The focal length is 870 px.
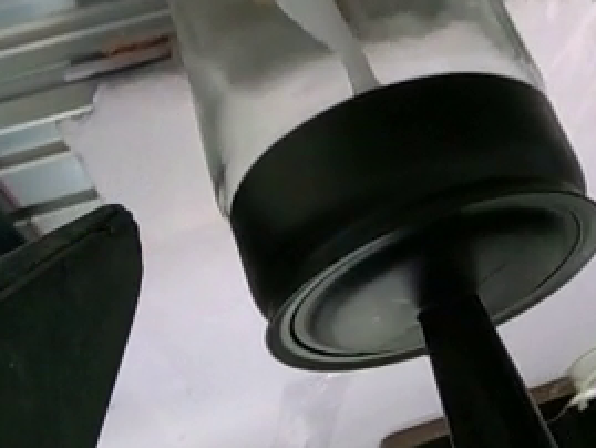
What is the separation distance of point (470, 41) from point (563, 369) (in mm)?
626

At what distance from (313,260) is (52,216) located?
0.618 feet

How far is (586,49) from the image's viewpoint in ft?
0.948

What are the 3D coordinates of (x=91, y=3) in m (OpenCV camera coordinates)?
(-0.051, -0.056, 0.221)

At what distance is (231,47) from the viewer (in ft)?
0.515

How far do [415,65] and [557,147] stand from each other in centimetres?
2.7

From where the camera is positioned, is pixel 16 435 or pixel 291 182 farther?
pixel 291 182

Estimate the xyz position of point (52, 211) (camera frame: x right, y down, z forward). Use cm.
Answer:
(-8.0, -0.5, 29.8)

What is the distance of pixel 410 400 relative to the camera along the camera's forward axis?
63.3 centimetres

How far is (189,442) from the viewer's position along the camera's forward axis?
0.567 meters

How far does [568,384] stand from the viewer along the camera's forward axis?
0.749 metres

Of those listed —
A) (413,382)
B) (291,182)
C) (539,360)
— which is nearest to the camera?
(291,182)

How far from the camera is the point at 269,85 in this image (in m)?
0.147

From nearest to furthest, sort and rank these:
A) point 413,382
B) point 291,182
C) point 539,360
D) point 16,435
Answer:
point 16,435, point 291,182, point 413,382, point 539,360

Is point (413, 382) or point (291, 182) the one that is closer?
point (291, 182)

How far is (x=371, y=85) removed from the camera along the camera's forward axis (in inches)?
5.40

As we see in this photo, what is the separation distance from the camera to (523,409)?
13.4 centimetres

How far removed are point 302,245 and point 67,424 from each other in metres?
0.040

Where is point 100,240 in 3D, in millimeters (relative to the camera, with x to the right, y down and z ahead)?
(-29, 2, 136)

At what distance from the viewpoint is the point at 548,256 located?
5.97 inches

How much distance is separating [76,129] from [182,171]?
0.143 ft

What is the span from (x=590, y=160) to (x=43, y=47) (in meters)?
0.238
